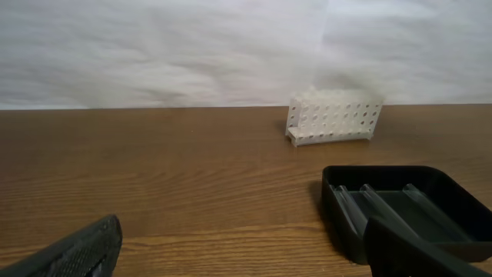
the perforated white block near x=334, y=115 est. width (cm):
10.1
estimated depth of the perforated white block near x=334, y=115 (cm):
47.5
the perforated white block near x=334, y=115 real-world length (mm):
182
